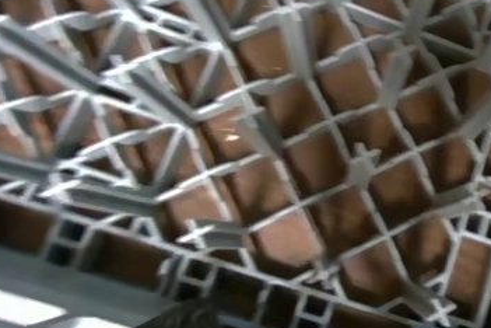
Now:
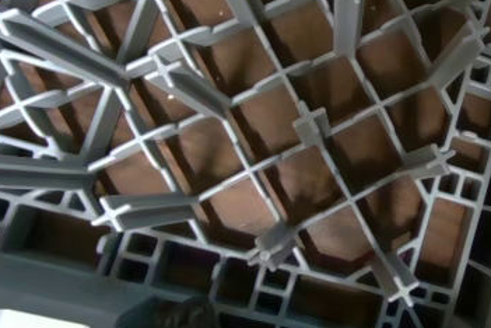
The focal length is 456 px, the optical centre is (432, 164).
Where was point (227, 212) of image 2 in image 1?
[272, 244]
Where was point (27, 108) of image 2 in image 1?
[113, 144]
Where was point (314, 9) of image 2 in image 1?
[359, 66]
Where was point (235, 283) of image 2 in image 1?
[277, 309]
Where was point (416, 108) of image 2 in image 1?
[444, 156]
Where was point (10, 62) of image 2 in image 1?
[101, 105]
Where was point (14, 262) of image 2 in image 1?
[88, 280]
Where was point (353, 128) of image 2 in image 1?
[389, 171]
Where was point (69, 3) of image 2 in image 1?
[157, 57]
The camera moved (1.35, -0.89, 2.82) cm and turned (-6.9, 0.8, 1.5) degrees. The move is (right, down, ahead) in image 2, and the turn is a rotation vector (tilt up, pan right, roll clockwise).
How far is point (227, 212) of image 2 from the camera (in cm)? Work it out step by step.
Same point in image 1: (272, 244)
Lens distortion: small
Corrected for the turn = (272, 244) rotated by (6.9, -0.8, -1.5) degrees = (269, 193)
Parallax in x = 269 − 227 = 42 px
Pixels from centre = 269 − 432 = -163 px
Depth = (focal length × move right − pixels from centre × move ahead) / parallax = (456 × 1.35 − (-163) × 2.82) / 42 = (615.6 − (-459.66)) / 42 = 1075.26 / 42 = 25.6 cm
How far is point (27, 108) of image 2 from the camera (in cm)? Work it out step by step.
Same point in image 1: (113, 144)
Lens distortion: too large to triangulate
Depth by eye ≈ 21.2 cm
